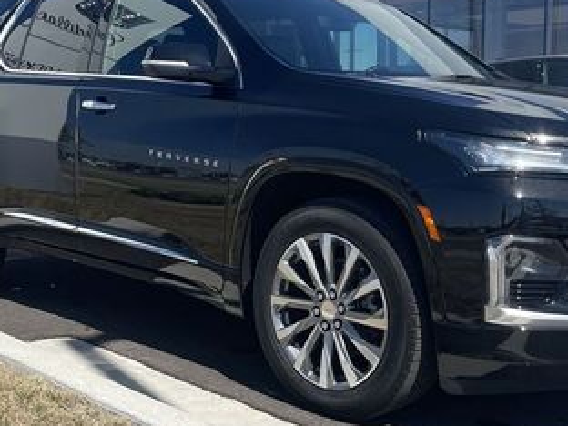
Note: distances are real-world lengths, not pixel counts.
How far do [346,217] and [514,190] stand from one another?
688 millimetres

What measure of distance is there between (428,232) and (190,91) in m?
1.48

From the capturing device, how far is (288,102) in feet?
13.6

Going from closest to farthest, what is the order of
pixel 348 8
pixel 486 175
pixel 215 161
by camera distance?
pixel 486 175
pixel 215 161
pixel 348 8

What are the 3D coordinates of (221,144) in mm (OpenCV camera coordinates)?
(-270, -294, 4356)

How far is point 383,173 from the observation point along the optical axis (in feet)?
12.3

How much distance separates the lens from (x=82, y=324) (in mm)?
5553

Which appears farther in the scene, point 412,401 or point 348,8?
point 348,8

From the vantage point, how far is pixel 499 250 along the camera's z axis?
11.4ft

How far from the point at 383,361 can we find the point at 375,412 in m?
0.23

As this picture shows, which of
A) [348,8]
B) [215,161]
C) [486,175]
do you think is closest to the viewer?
[486,175]

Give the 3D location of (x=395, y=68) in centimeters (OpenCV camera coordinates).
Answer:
(52, -67, 469)

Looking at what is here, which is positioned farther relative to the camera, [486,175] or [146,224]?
[146,224]

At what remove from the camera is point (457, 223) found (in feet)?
11.6

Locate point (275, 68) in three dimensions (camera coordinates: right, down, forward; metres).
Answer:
(-0.03, -0.61, 4.29)

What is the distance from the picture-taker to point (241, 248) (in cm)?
430

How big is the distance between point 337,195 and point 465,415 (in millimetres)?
1061

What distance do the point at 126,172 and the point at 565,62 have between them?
921cm

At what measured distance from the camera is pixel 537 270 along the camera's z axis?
11.5ft

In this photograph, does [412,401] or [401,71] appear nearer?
[412,401]

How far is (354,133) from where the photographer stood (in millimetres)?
3856

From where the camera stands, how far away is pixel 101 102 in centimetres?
500

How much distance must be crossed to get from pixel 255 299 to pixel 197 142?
0.75 m
